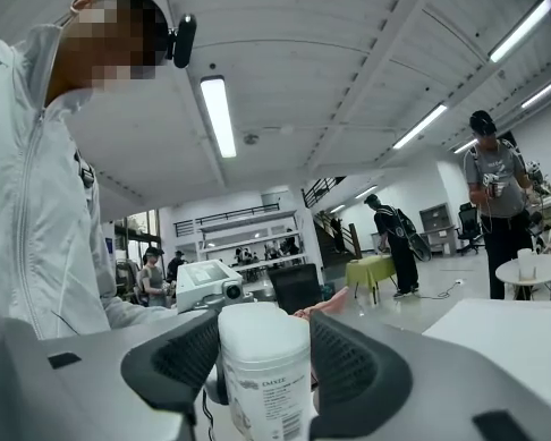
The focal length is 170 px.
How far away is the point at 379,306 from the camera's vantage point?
2.583 metres

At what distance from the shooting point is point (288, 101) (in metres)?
2.174

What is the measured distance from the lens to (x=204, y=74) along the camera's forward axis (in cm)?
147.4

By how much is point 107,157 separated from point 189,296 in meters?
3.484

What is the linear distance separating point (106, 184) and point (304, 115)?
3.862m

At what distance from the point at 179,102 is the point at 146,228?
7.611 m

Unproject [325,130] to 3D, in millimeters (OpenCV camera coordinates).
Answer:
(957, -1670, 2980)

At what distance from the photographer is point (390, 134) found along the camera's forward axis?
332.3cm

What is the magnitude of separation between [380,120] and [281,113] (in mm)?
2019

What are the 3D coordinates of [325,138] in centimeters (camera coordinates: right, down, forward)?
(97.4, -155.4, 307.6)

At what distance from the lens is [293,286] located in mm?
1903

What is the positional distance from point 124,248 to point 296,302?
24.326ft

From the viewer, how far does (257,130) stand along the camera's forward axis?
2.606m

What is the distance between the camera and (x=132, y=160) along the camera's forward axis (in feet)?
7.794

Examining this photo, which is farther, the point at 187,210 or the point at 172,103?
the point at 187,210

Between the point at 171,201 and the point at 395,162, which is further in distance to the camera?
the point at 395,162

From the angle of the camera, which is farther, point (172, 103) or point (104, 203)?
point (104, 203)

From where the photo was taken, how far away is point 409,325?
1.759m

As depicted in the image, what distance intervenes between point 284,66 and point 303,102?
0.691 metres

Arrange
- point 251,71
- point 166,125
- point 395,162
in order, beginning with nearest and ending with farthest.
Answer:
1. point 251,71
2. point 166,125
3. point 395,162

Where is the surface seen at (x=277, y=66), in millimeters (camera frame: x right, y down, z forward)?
(51, -1769, 1600)

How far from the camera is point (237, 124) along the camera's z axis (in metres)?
2.394

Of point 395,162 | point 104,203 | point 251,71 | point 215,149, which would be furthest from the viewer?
point 395,162
